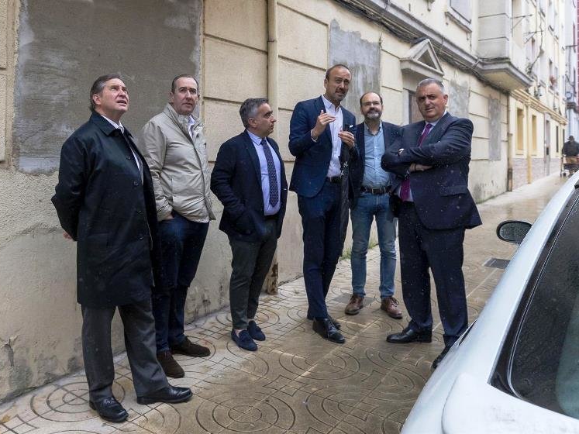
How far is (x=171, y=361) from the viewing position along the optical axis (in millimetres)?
3320

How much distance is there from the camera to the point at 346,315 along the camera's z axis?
14.7ft

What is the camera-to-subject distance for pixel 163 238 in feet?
11.0

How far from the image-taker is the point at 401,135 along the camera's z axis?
4.06 m

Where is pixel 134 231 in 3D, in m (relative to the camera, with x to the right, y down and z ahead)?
(-0.81, 0.08, 2.75)

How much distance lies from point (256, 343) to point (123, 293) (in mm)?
1386

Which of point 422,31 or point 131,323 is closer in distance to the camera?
point 131,323

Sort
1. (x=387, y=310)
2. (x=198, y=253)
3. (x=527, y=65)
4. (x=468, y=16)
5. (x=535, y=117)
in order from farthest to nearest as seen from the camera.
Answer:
1. (x=535, y=117)
2. (x=527, y=65)
3. (x=468, y=16)
4. (x=387, y=310)
5. (x=198, y=253)

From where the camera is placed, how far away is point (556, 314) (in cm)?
135

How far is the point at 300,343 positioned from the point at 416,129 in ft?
5.83

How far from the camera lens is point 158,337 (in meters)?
3.36

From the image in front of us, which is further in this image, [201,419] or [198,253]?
[198,253]

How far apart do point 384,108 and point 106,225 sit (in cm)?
571

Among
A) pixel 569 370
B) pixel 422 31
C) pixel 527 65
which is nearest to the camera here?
pixel 569 370

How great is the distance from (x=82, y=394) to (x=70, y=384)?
176 millimetres

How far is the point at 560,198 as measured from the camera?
1934mm

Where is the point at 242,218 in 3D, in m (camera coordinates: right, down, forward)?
(-0.32, 0.01, 3.58)

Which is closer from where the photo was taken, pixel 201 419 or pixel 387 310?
pixel 201 419

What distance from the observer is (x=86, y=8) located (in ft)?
11.2

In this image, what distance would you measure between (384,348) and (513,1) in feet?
45.3

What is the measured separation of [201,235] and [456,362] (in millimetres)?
2473

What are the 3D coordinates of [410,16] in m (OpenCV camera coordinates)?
(1.91, -3.16, 8.11)

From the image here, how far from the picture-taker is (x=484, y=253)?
697 cm
